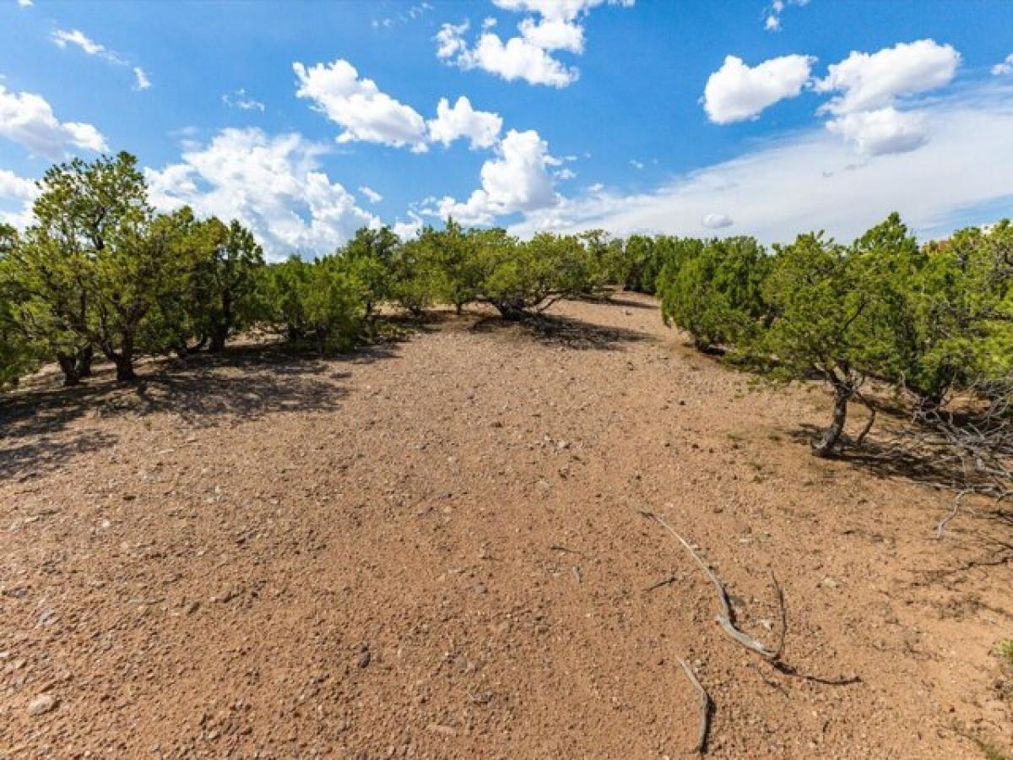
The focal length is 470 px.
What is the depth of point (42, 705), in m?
3.765
